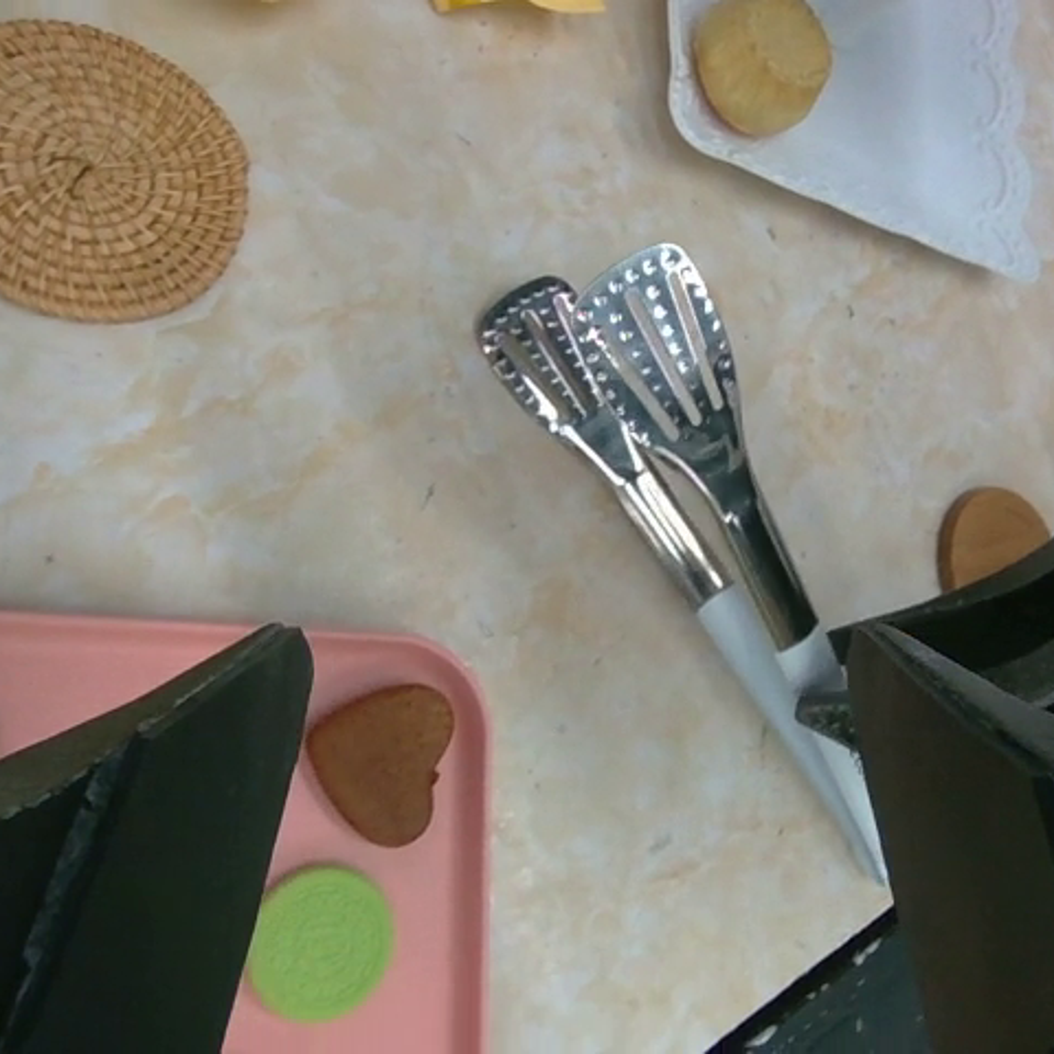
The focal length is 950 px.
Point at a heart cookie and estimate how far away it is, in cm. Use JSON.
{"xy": [380, 760], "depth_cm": 30.0}
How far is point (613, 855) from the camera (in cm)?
34.9
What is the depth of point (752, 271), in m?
0.438
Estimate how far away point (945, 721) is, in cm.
11.0
